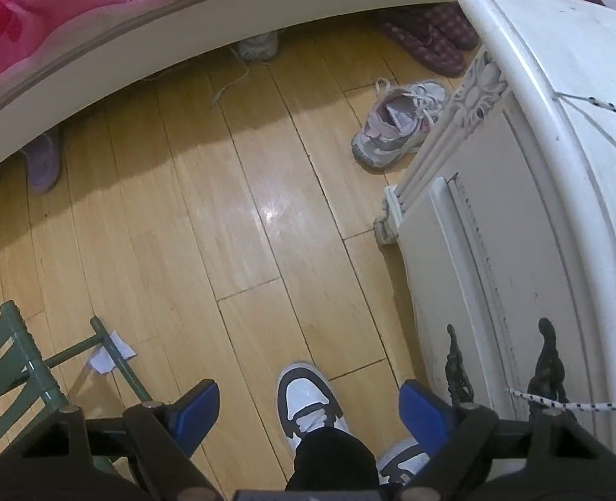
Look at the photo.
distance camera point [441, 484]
Around 2 in.
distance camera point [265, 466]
Around 25 in.
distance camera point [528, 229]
Around 9 in.
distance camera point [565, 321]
Around 8 in.
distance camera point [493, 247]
Around 12 in.
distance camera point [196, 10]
Around 23 in.
